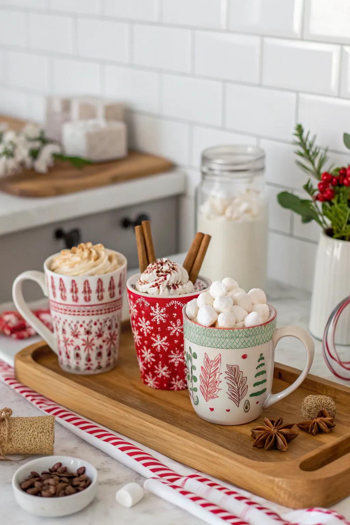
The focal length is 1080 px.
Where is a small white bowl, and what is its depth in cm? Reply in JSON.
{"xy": [54, 503], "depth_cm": 93.8}
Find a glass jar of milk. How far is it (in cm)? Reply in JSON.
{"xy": [234, 214], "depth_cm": 136.6}
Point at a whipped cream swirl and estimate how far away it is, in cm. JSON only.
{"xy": [86, 260], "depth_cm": 114.2}
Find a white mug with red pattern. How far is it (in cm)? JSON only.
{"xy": [78, 316], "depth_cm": 113.8}
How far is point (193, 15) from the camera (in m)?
1.565
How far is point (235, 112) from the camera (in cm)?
154.8
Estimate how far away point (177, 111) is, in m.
1.662
